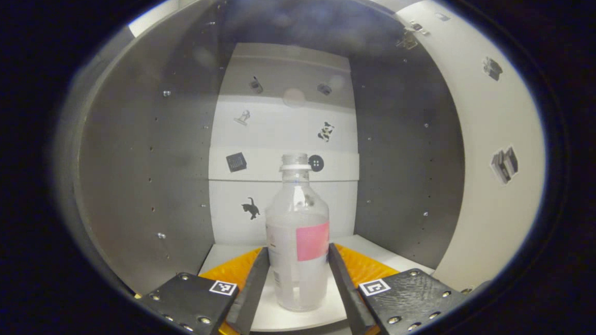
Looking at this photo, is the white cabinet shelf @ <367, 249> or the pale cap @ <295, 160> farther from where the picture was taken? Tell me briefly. Looks like the white cabinet shelf.
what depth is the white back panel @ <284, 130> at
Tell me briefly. Looks like 35.6 centimeters.
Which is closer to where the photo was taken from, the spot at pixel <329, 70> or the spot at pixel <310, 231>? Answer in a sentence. The spot at pixel <310, 231> is nearer.
